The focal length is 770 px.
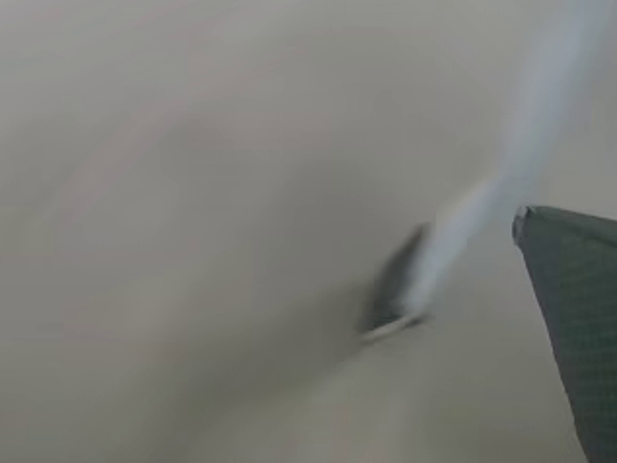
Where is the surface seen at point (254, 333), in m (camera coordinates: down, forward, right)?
(0.018, 0.133, -0.010)

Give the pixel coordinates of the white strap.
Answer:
[575, 49]

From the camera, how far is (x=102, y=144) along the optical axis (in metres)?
0.155

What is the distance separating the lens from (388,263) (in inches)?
5.64

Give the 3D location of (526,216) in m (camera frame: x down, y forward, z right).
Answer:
(-0.002, 0.107, 0.029)

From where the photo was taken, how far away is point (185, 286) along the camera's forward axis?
0.447 feet

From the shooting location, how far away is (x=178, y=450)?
0.376 ft

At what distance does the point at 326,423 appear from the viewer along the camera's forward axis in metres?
0.125

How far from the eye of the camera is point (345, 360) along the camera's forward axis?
13.2 centimetres

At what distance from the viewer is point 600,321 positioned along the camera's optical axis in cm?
8.9

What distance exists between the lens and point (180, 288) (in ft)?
0.445
